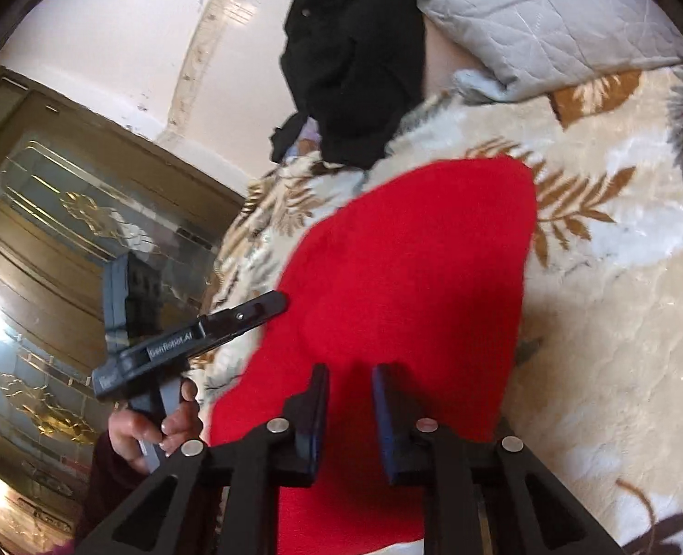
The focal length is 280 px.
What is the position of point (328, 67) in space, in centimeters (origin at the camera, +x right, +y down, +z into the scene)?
(-2.2, -34.3, 36.9)

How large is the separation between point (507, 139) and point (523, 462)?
9.97 inches

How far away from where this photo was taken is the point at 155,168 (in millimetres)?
1013

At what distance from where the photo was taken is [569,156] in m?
0.146

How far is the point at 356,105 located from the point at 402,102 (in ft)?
0.228

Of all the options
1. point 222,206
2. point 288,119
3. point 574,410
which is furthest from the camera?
point 222,206

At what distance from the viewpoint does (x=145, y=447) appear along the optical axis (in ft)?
0.514

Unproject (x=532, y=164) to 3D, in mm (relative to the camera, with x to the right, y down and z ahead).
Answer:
(147, -90, 171)

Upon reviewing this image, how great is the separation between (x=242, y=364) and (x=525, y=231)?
1.283 feet

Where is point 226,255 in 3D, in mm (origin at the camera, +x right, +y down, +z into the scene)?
(-316, -62, 734)

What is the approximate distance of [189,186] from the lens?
1113 mm

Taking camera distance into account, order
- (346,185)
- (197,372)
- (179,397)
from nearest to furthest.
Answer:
(179,397)
(346,185)
(197,372)

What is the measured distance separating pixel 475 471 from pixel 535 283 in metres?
0.130

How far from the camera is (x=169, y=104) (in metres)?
0.884

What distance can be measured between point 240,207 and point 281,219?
84.1 centimetres

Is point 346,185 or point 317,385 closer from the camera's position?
point 317,385

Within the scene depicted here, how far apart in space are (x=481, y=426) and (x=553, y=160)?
19.3 centimetres

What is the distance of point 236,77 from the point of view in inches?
29.13

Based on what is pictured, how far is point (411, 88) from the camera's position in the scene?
13.91 inches

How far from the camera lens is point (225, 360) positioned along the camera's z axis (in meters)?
0.450

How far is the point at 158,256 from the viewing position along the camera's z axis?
102.0cm

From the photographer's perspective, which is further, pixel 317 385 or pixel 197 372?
pixel 197 372
